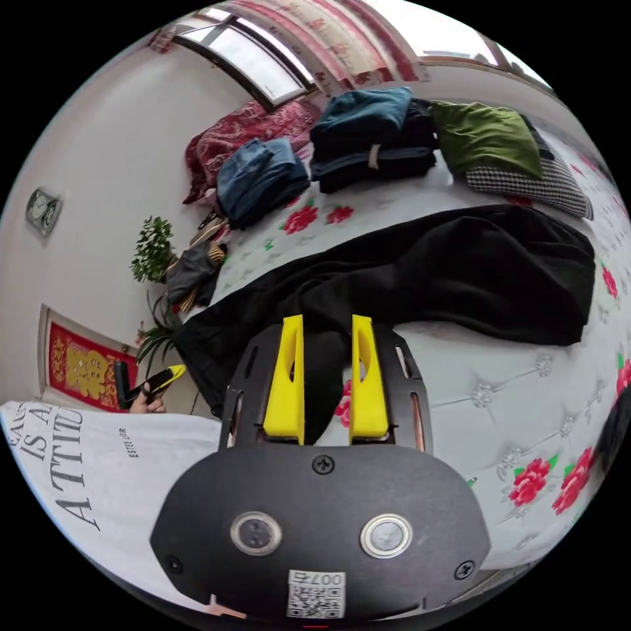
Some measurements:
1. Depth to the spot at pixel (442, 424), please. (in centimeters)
The camera is 22 cm from the spot at pixel (442, 424).
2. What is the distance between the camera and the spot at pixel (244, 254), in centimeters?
Looks like 78 cm.
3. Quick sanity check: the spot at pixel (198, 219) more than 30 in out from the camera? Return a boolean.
true
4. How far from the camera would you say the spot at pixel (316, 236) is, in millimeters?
I'd estimate 560 mm.
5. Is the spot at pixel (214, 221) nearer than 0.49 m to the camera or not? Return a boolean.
false
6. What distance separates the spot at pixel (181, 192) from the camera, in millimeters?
It's roughly 1173 mm from the lens.
